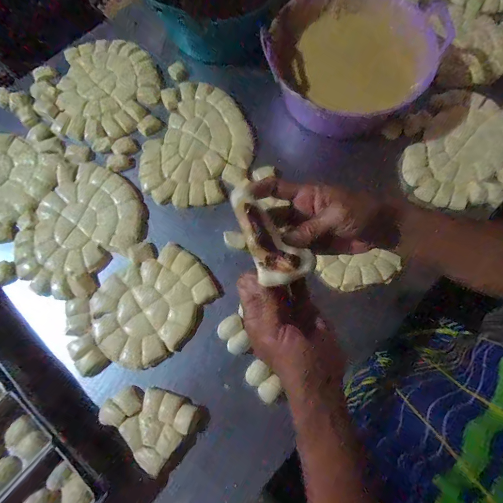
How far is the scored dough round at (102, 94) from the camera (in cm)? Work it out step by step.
Edge pixels: (102, 39), (102, 149)
True size ≈ 22.5 cm
Apparent size = 149 - 39 = 110 px
Focal length ≈ 310 px
Depth = focal length × true size / apparent size = 310 × 22.5 / 110 = 63.4 cm
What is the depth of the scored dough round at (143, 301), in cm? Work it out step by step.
Edge pixels: (73, 360), (207, 266)
True size ≈ 27.5 cm
Apparent size = √((207 - 73)² + (360 - 266)²) = 164 px
Depth = focal length × true size / apparent size = 310 × 27.5 / 164 = 52.0 cm
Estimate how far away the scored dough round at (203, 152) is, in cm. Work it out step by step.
Edge pixels: (191, 81), (191, 207)
True size ≈ 24.7 cm
Apparent size = 207 - 81 = 126 px
Depth = focal length × true size / apparent size = 310 × 24.7 / 126 = 60.8 cm
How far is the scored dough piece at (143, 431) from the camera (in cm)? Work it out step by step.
Edge pixels: (106, 399), (173, 453)
True size ≈ 13.0 cm
Apparent size = √((173 - 106)² + (453 - 399)²) = 86 px
Depth = focal length × true size / apparent size = 310 × 13.0 / 86 = 46.9 cm
